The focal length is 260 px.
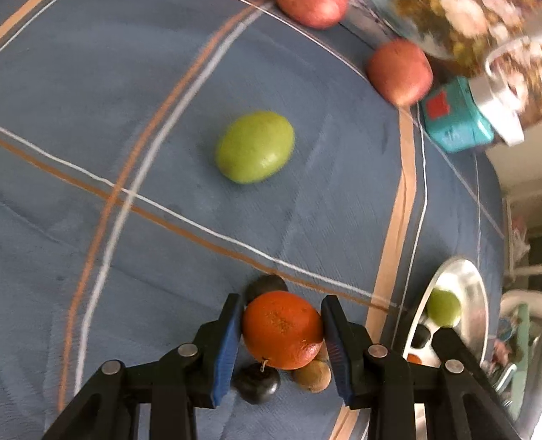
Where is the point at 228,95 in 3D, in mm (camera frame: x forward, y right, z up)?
(174, -31, 91)

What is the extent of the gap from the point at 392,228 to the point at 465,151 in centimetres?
30.7

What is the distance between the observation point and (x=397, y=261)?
22.1 cm

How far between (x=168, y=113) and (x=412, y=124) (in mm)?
280

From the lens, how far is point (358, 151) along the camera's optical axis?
0.722 ft

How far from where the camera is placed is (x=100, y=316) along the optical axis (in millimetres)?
116

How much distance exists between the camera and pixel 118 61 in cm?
14.1

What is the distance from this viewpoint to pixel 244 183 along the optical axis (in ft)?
0.55

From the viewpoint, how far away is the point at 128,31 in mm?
146

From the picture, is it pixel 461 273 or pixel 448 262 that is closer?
pixel 448 262

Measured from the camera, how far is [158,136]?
0.15 metres

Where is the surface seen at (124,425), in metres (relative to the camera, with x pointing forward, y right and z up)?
(0.045, -0.040, -0.054)

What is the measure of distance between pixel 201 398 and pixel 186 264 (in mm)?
92

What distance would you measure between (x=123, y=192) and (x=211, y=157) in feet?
0.20

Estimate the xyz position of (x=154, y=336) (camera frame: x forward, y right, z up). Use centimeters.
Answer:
(12.8, -6.7, -6.5)

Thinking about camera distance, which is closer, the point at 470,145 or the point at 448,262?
the point at 448,262

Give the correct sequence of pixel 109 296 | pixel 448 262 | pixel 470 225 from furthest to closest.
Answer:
pixel 470 225 > pixel 448 262 > pixel 109 296

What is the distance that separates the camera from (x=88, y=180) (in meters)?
0.12

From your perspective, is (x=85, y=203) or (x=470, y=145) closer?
(x=85, y=203)

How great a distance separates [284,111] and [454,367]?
19.4 centimetres

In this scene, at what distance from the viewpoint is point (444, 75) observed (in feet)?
0.93

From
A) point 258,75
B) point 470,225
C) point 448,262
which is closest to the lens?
point 258,75

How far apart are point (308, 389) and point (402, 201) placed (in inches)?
7.51
